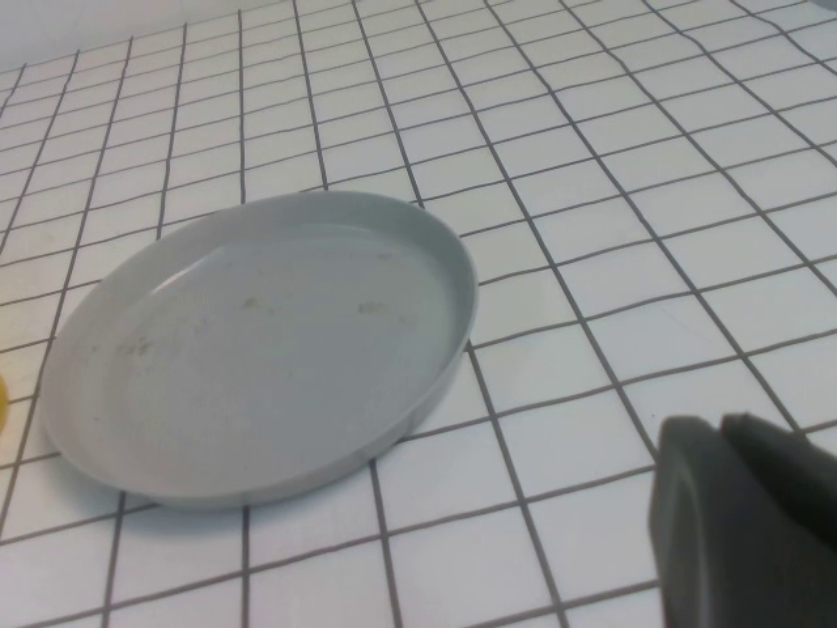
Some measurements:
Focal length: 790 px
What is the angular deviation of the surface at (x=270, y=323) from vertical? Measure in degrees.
89
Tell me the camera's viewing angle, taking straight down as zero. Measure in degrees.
50
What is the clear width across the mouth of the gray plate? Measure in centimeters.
18
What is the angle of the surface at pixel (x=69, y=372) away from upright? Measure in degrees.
39
